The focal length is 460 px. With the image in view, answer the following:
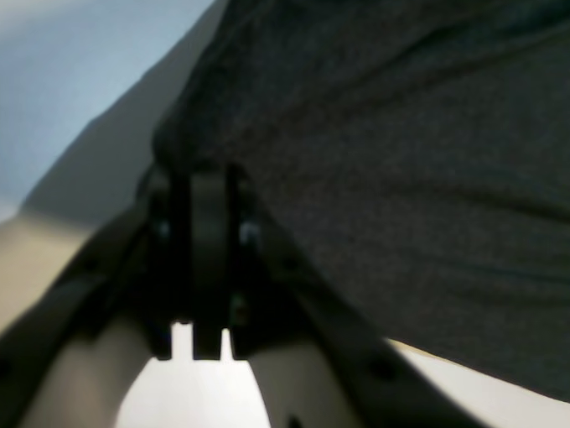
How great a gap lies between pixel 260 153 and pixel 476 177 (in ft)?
0.346

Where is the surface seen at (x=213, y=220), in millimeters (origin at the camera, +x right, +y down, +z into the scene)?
(-16, 1, 98)

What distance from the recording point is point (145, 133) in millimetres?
144

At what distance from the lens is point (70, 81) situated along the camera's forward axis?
0.430ft

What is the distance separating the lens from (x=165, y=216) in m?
0.096

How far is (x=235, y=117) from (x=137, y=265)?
0.273 ft

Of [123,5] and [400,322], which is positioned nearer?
[123,5]

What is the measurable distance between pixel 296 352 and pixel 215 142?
0.090 metres

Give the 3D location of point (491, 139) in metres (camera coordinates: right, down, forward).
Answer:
(0.091, -0.034, 0.229)

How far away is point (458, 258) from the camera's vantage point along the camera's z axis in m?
0.215

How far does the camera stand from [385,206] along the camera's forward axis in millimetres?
195

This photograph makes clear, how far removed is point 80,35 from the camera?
13.3 cm

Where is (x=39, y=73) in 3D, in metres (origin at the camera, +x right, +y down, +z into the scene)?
(-0.073, -0.042, 0.126)

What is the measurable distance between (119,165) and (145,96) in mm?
25

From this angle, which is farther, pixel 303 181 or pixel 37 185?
pixel 303 181

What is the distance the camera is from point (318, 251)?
0.179 meters

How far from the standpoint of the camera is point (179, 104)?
14.8 centimetres

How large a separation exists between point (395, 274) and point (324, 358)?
0.136m

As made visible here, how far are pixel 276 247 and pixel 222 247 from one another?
0.013m

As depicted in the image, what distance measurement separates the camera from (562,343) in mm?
252

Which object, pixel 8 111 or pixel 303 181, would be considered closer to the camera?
pixel 8 111
